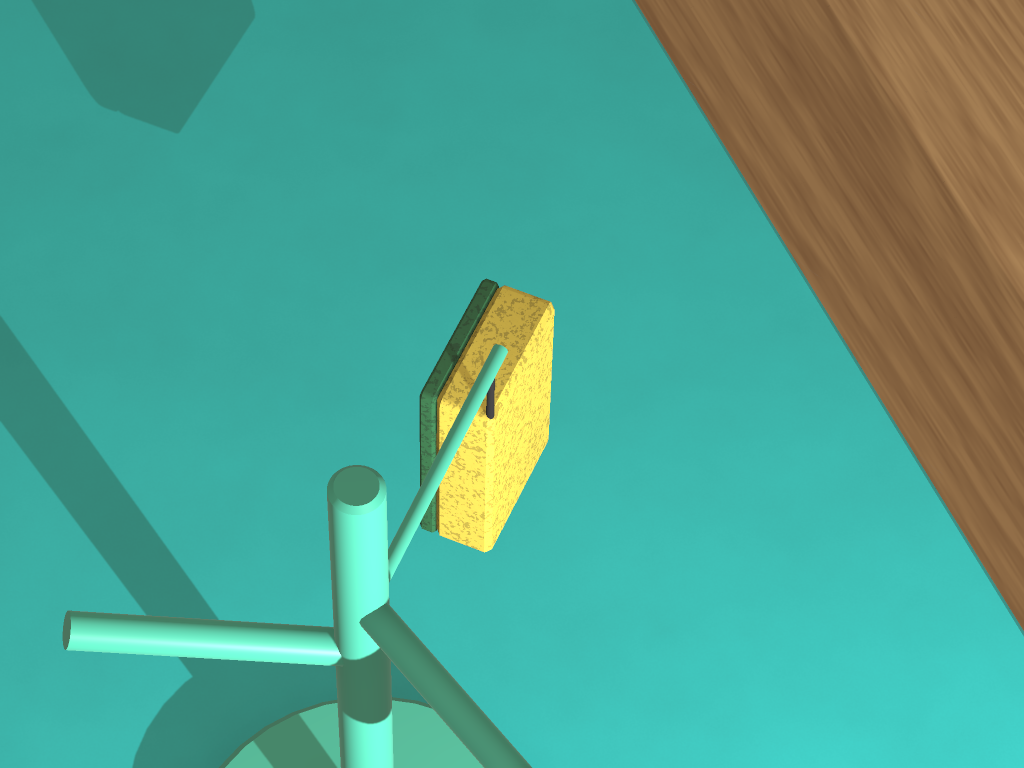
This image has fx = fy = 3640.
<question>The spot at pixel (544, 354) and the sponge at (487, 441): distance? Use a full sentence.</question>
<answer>Between the spot at pixel (544, 354) and the sponge at (487, 441), the distance is 0.05 meters.</answer>
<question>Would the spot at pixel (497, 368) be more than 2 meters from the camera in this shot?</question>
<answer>no</answer>
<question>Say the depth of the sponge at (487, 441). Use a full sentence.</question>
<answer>The distance between the lens and the sponge at (487, 441) is 1.24 meters.</answer>
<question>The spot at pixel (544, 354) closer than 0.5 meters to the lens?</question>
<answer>no</answer>
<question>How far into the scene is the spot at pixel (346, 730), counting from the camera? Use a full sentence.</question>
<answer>From the lens, the spot at pixel (346, 730) is about 1.21 meters away.</answer>
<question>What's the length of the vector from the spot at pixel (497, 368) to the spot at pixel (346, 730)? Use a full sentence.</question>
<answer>In the real scene, the spot at pixel (497, 368) and the spot at pixel (346, 730) are separated by 0.13 meters, point to point.</answer>
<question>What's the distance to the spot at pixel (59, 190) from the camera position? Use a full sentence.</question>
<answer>In camera coordinates, the spot at pixel (59, 190) has a depth of 1.48 meters.</answer>
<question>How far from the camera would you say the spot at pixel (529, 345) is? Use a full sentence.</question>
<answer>The picture puts the spot at pixel (529, 345) at a depth of 1.25 meters.</answer>
